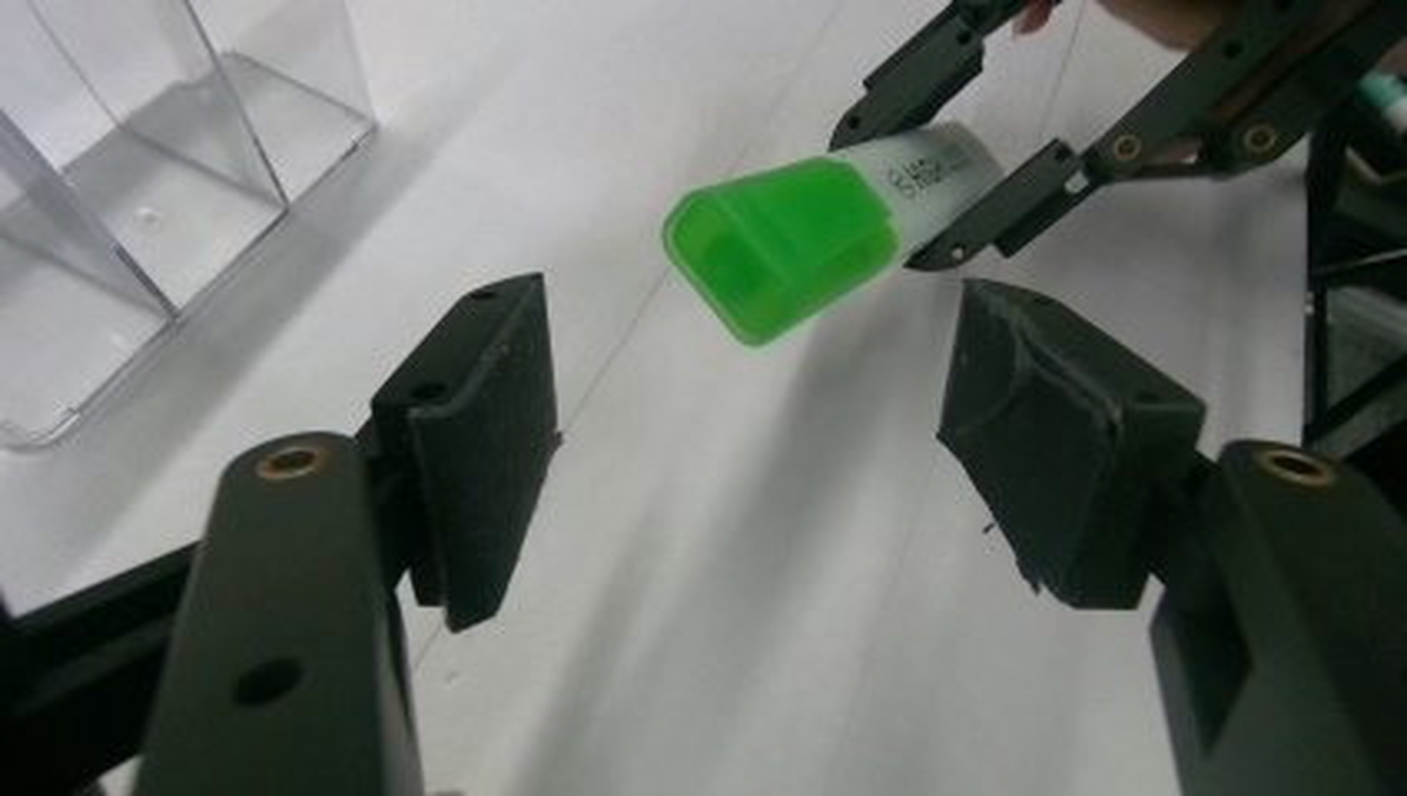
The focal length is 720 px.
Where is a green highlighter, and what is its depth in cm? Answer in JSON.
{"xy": [778, 237], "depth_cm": 11.0}
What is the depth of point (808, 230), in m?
0.115
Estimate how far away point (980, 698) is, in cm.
17.2
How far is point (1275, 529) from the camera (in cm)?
6.3
